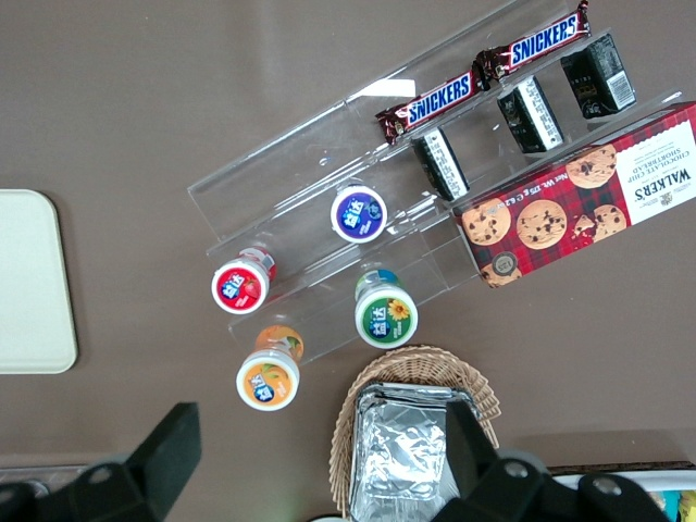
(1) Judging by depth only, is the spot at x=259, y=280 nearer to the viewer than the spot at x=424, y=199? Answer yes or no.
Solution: Yes
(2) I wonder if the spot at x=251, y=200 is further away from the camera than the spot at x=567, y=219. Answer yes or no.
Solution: Yes
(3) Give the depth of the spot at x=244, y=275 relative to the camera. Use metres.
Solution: It's about 0.415 metres away.
